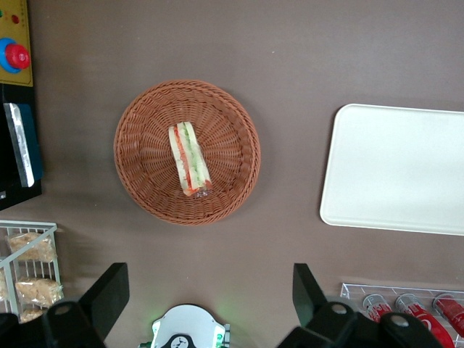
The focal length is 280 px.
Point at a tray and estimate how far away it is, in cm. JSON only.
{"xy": [395, 170], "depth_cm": 60.0}
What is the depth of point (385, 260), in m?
0.660
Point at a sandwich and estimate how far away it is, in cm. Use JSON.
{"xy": [189, 159], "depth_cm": 52.1}
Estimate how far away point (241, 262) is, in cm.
68.0
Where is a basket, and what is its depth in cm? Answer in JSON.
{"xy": [145, 116], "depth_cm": 57.0}
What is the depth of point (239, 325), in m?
0.729
